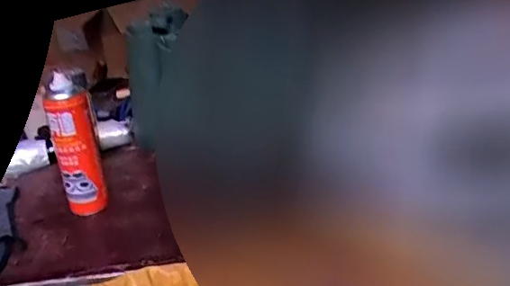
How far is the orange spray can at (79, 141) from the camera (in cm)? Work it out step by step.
Edge pixels: (59, 67), (88, 215)
Real span ≈ 24.3 cm
Span in pixels = √((88 - 59)² + (215 - 67)²) = 151 px
Focal length ≈ 520 px
Depth = focal length × real span / span in pixels = 520 × 24.3 / 151 = 83.7 cm
